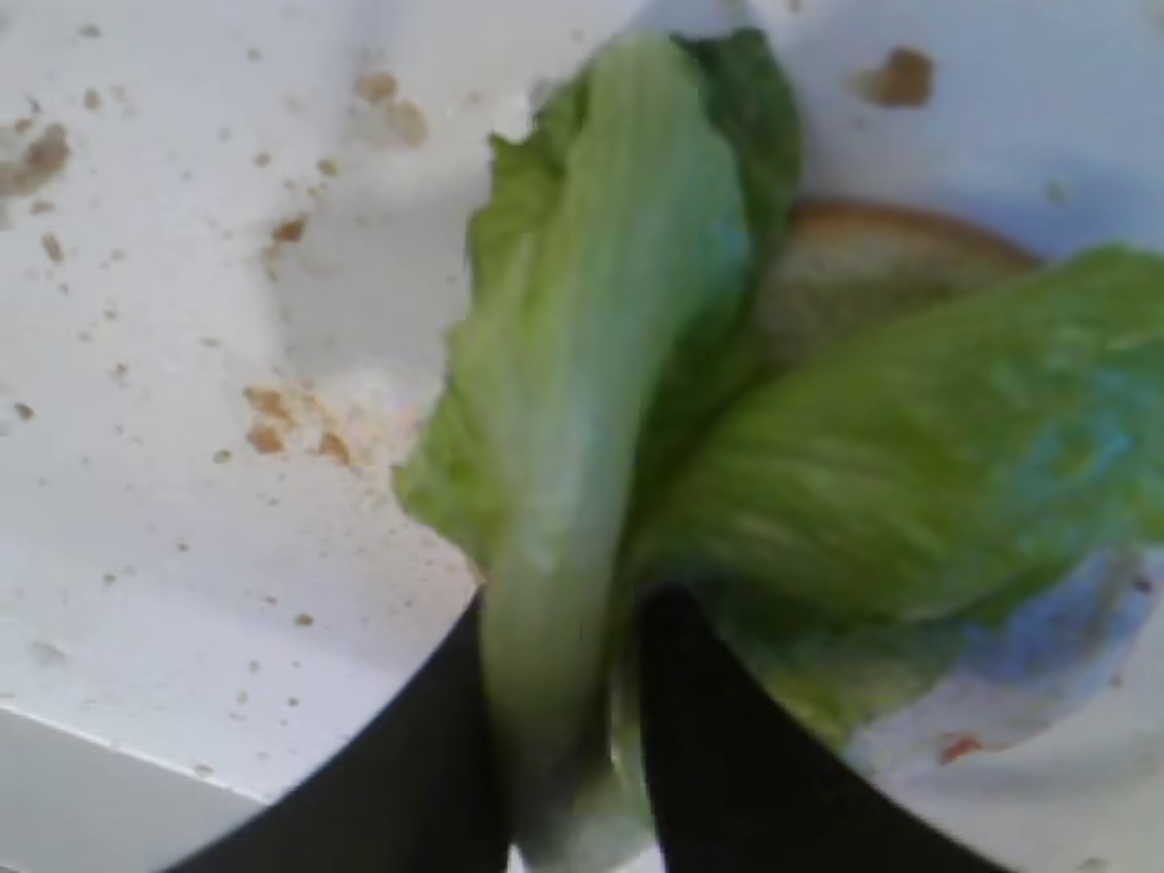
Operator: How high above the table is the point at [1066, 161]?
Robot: ~0.0cm
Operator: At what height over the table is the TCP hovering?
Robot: ~2.0cm
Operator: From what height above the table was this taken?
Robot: ~10.7cm
